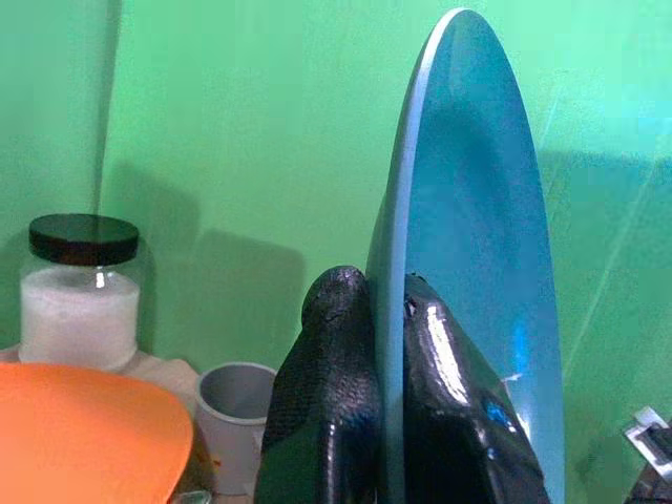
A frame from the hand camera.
Are the camera and the spot at <193, 486> more than 10 centimeters apart?
Answer:
yes
Estimate the distance between the camera and the spot at <641, 393>. Roughly is fine.
Answer:
38 centimeters
From this vantage point, how far off is the spot at <249, 151>? Roughly is fine.
Answer:
45 centimeters
Give me the range from the camera to the spot at <39, 169>. Roughly is fine.
Answer:
46 centimeters
Does the spot at <635, 193> lie farther from the camera than the spot at <292, 38>?
Answer:
no
